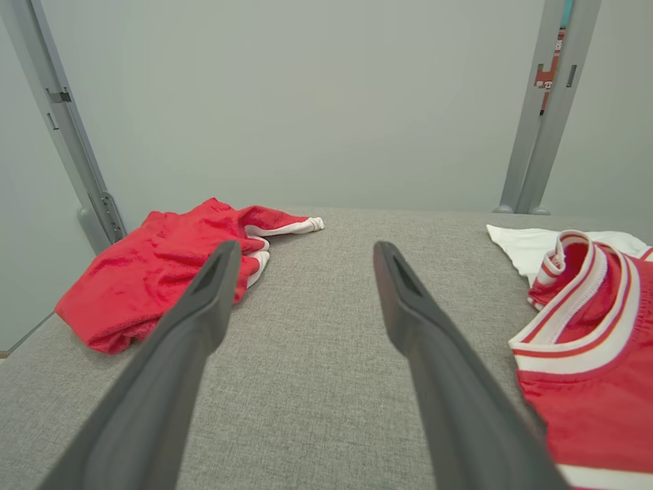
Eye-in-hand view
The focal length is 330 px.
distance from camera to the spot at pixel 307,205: 76.3 centimeters.
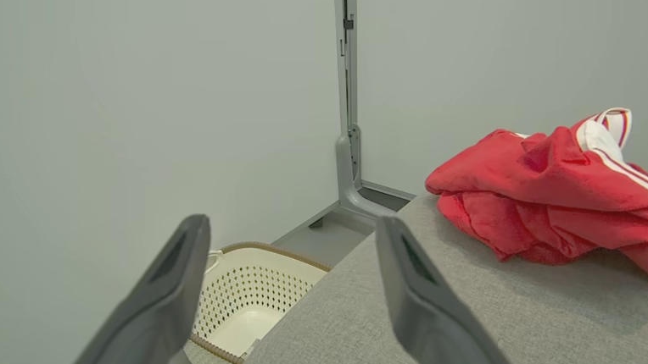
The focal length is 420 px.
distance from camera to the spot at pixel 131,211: 61.4 centimeters.
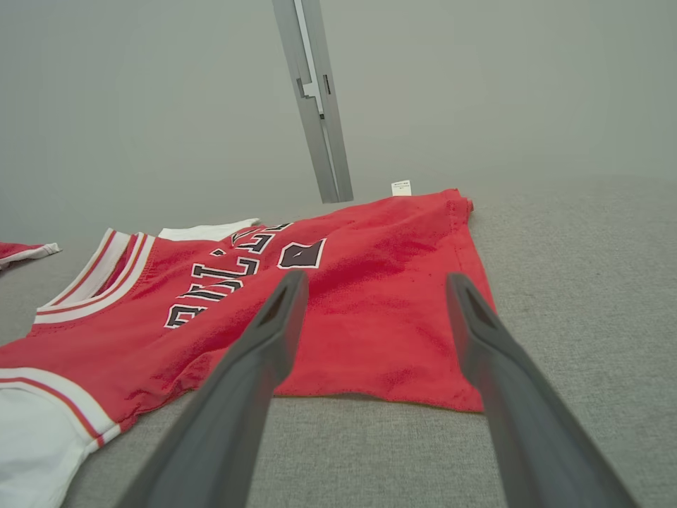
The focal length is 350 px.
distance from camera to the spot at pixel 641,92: 59.8 centimeters.
